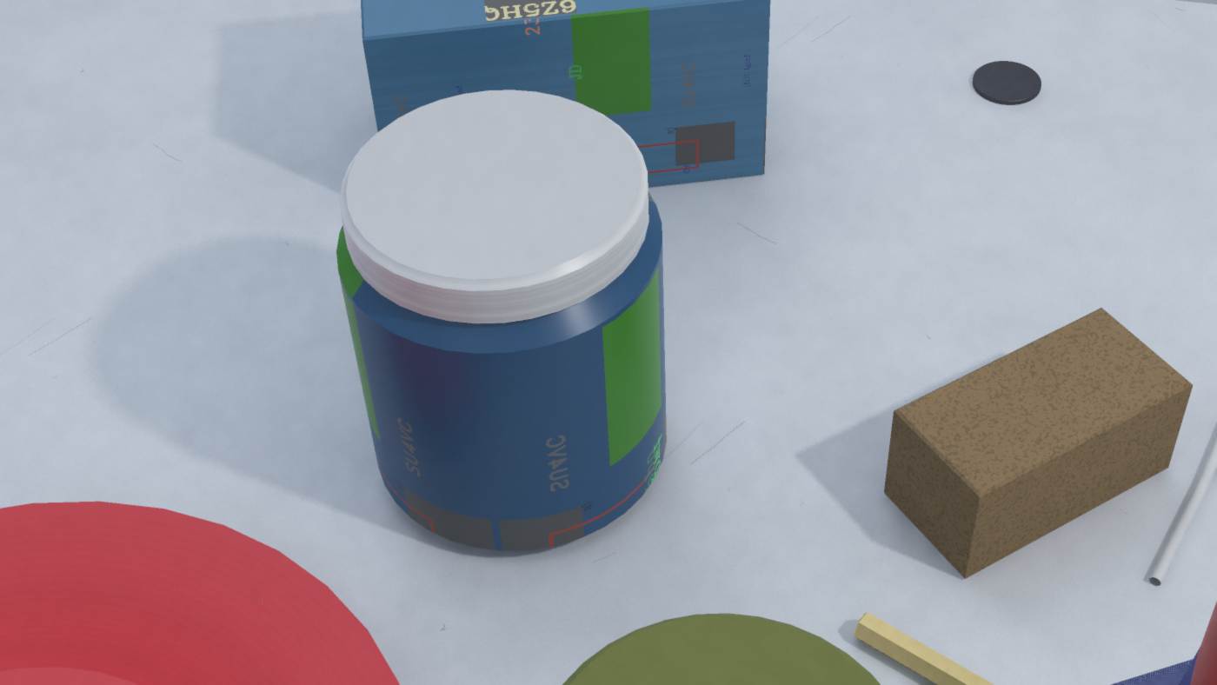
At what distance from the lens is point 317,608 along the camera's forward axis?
45.4 centimetres

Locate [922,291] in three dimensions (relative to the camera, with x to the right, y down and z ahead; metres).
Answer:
(0.102, -0.017, 0.554)

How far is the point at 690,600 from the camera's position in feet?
1.546

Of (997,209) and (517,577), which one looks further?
(997,209)

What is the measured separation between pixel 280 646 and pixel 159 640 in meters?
0.035

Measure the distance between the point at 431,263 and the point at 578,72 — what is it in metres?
0.160

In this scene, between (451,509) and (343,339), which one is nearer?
(451,509)

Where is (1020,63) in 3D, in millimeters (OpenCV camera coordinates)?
(153, -104, 635)

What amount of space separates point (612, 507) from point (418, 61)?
16.4 centimetres

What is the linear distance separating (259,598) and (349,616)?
0.089 feet

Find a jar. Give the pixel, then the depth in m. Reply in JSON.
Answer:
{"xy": [507, 316], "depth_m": 0.418}

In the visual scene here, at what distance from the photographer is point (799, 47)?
0.651m

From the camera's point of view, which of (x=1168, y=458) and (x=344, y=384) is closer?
(x=1168, y=458)

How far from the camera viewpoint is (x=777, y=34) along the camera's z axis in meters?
0.658

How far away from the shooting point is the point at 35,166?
0.618 m

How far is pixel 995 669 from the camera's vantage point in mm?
452

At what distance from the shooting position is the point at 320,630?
45.0 cm

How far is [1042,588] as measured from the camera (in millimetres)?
470
